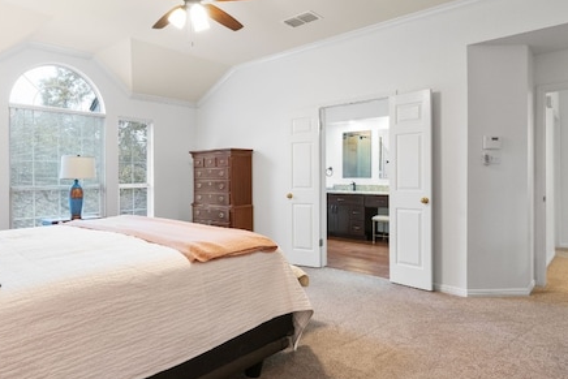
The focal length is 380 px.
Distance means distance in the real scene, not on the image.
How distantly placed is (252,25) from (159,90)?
6.55 feet

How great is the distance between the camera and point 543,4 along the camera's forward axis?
3.35 meters

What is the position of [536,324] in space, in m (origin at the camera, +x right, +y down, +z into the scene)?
(1.88, 1.01, 3.11)

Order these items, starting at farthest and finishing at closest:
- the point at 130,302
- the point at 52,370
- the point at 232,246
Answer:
the point at 232,246 → the point at 130,302 → the point at 52,370

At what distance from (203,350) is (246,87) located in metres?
4.35

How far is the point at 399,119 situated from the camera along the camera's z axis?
4141 millimetres

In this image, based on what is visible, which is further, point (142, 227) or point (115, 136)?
point (115, 136)

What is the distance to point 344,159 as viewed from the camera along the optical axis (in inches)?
291

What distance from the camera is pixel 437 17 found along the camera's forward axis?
3.88 metres

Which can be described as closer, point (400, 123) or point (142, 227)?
point (142, 227)

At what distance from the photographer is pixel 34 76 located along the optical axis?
14.3ft

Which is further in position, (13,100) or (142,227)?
(13,100)

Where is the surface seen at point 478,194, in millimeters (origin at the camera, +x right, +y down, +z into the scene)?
(1840, 40, 3844)

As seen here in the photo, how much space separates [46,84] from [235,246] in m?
3.96

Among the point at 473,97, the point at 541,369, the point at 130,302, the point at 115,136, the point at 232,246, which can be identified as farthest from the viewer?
the point at 115,136

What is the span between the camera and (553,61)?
3969 millimetres

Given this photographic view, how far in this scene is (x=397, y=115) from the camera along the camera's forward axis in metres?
4.15

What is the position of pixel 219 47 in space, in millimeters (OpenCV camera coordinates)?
(-835, -1819, 4771)

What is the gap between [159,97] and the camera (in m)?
5.58

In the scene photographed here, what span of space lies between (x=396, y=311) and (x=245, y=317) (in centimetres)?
179

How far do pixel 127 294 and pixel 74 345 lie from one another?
255 millimetres

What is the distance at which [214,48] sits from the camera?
189 inches

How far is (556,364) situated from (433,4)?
3.09 metres
